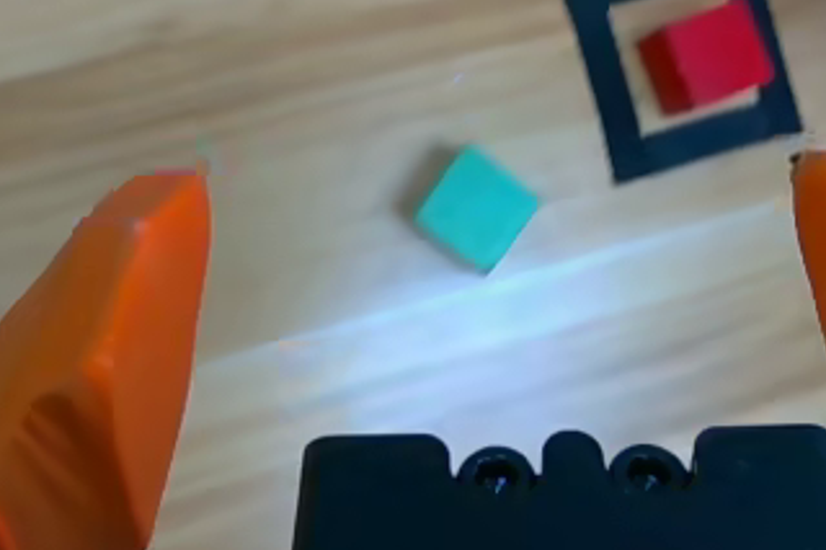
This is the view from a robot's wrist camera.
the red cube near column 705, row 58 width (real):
5 cm
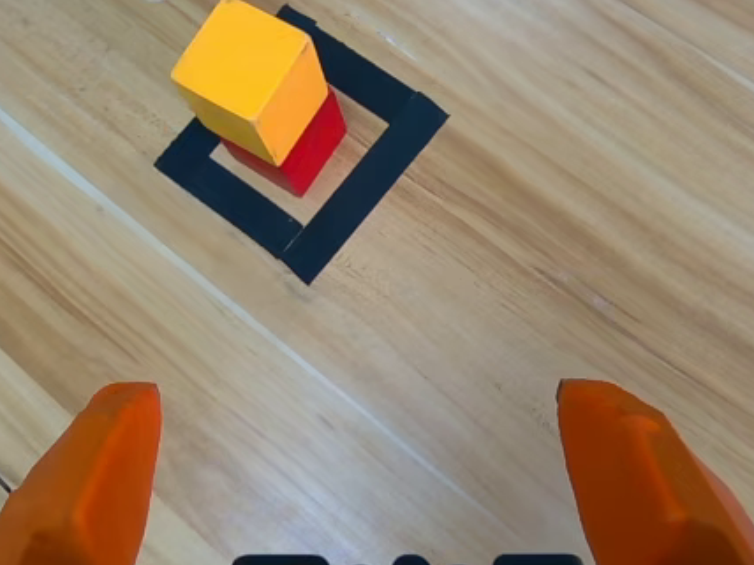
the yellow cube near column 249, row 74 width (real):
5 cm
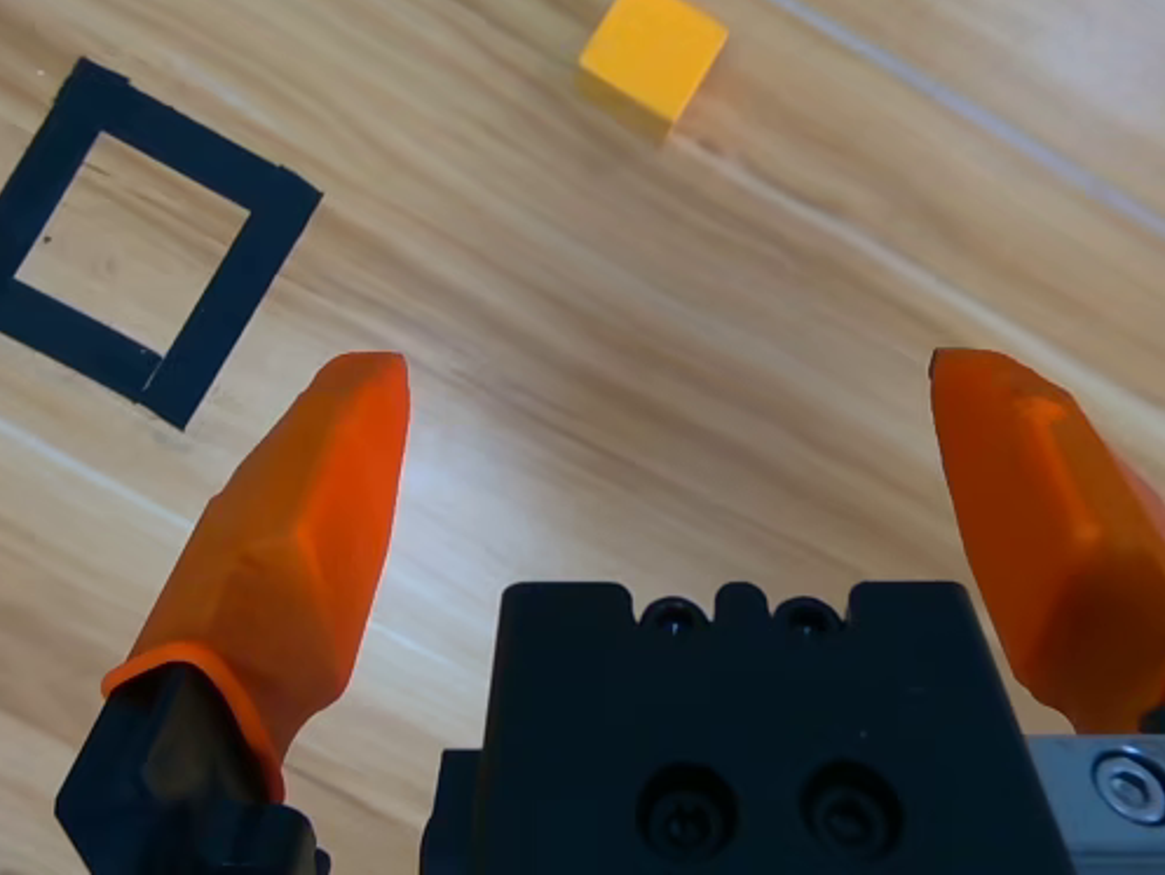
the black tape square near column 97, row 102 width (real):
10 cm
